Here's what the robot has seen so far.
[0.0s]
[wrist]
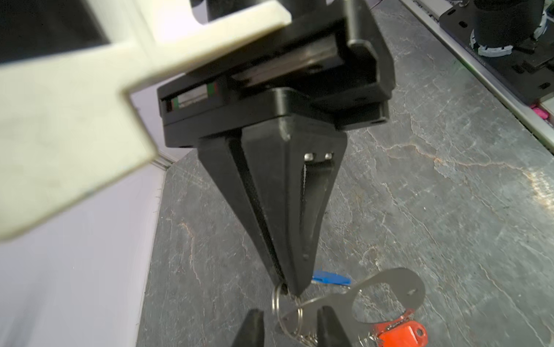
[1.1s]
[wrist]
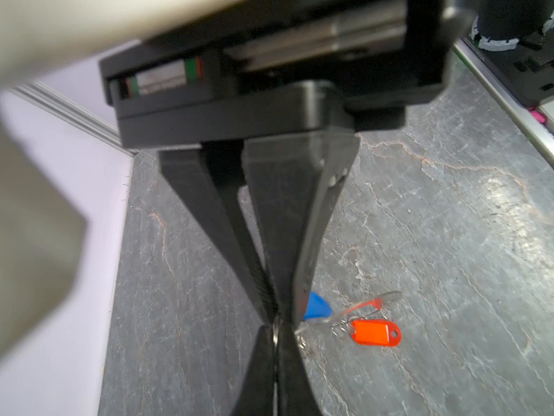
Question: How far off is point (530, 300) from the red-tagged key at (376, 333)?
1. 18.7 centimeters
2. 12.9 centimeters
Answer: 2.

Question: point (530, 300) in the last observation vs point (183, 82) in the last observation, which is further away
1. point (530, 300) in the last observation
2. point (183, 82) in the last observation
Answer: 1.

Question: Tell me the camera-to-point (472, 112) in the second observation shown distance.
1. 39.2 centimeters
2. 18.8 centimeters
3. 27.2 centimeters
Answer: 3.

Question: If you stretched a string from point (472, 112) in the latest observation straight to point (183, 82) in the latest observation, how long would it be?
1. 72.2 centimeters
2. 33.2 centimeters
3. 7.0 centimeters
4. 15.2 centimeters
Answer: 2.

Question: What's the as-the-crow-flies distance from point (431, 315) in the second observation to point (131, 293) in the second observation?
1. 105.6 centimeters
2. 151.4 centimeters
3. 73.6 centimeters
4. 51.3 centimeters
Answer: 4.

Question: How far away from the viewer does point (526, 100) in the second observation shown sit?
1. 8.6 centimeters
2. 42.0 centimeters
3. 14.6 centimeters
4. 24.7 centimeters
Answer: 4.

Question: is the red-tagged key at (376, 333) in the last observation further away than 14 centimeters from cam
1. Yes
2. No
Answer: 1.

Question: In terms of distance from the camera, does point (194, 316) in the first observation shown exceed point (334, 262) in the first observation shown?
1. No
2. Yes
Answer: 2.

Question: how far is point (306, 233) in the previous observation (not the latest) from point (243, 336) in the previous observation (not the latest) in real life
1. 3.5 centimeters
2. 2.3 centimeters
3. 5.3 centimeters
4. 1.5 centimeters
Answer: 3.

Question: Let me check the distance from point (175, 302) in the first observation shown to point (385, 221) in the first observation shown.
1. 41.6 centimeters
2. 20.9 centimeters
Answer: 1.

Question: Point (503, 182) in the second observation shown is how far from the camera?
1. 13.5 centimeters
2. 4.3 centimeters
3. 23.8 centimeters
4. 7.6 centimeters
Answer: 3.

